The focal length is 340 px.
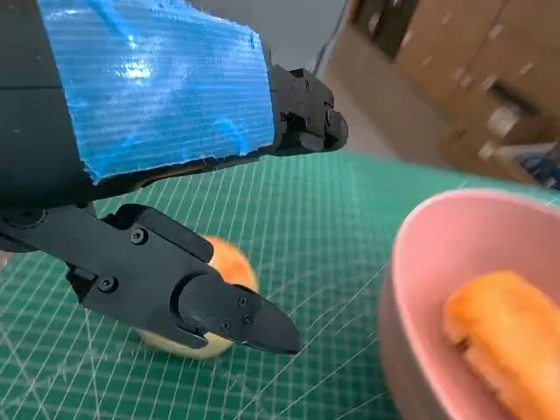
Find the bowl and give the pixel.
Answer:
[420,262]

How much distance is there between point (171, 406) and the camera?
0.187 meters

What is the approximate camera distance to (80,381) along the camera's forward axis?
0.615 feet

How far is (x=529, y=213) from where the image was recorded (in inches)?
8.53

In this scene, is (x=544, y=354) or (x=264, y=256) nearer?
(x=544, y=354)

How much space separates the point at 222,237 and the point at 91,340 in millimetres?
112

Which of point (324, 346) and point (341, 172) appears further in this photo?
point (341, 172)

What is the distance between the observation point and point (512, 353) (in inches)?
7.50

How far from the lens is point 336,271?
0.269 m

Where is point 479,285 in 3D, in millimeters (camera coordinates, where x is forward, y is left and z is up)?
(215, -127, -46)

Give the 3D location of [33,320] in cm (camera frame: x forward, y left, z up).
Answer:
(20.5, 14.8, -6.5)

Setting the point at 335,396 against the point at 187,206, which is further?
the point at 187,206

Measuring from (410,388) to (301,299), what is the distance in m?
0.111

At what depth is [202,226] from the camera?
27.6 centimetres

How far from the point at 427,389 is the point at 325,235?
170 millimetres

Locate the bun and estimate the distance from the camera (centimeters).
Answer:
(229, 262), 20.4 centimeters

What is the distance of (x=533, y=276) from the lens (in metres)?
0.228

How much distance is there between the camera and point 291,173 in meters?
0.340

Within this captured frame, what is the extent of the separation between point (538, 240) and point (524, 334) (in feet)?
0.212
